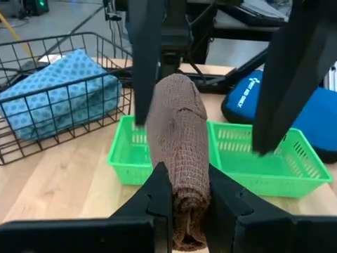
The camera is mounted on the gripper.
In terms of distance to the camera, between the green tray at pixel (246, 158) and the coarse woven cloth brown roll at pixel (178, 147) the larger belongs to the green tray.
Comparing the spot at pixel (219, 100) and the spot at pixel (146, 12), the smaller distance from the camera belongs to the spot at pixel (146, 12).
The distance separating the spot at pixel (146, 12) and the spot at pixel (221, 234) is roughly 8 centimetres.
The real-world distance between the coarse woven cloth brown roll at pixel (178, 147) and the green tray at pixel (246, 158) is approximately 34 centimetres.
As for the spot at pixel (144, 53) and the spot at pixel (163, 130), the farther away is the spot at pixel (163, 130).
Seen from the camera, the spot at pixel (147, 15) lies at a depth of 9 centimetres.
The scene depth at the spot at pixel (61, 206) is 31 centimetres.
From the lens, the spot at pixel (221, 234) is about 7 centimetres away.
